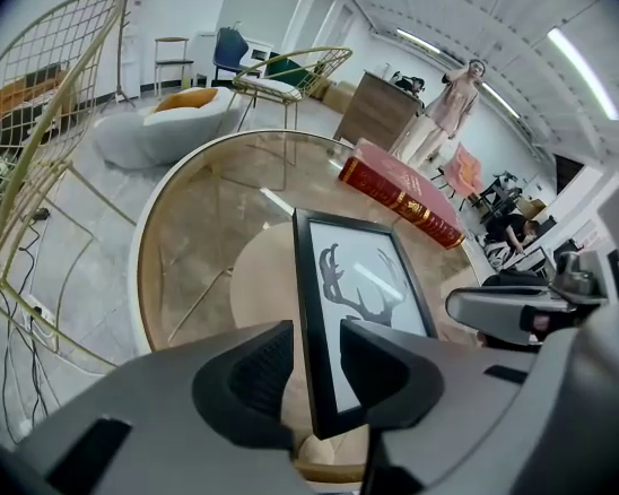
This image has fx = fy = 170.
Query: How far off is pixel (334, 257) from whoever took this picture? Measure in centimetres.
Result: 16.6
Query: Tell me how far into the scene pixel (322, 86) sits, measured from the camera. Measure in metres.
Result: 2.831
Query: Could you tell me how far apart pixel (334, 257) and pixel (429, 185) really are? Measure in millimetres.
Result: 353
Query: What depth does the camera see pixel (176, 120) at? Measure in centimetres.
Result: 49.5
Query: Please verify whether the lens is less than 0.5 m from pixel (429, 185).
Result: Yes
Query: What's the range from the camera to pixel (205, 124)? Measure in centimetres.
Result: 61.0
